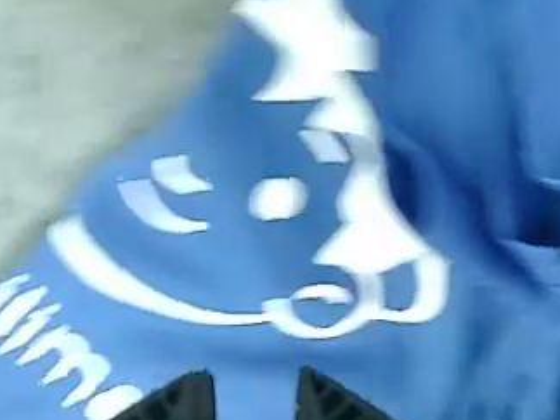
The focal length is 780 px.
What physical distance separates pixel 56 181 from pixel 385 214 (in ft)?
0.303

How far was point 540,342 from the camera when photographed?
8.25 inches

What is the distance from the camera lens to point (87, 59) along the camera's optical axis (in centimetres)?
21.4

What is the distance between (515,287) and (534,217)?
0.019 metres

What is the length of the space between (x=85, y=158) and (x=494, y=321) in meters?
0.121

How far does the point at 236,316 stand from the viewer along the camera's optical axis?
0.221 m

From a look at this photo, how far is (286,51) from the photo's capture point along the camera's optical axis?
0.682 feet

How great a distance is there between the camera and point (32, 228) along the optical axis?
8.76 inches

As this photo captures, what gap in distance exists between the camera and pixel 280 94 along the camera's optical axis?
8.27 inches

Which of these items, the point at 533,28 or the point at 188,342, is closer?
the point at 533,28

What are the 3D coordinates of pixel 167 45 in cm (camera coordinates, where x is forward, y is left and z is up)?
(21.3, 3.0, 4.4)

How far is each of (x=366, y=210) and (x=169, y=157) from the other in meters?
0.056

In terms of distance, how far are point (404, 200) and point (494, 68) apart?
0.040 m

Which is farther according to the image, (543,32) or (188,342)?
(188,342)

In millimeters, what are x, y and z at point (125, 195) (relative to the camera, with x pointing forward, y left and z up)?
(219, 43, 4)

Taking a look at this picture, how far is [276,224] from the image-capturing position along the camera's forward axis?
0.216 m

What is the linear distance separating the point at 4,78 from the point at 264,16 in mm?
73

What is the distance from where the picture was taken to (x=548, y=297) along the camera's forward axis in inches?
7.97

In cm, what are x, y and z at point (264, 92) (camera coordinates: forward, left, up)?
(21.0, 0.4, 3.1)

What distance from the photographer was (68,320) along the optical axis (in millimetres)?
226
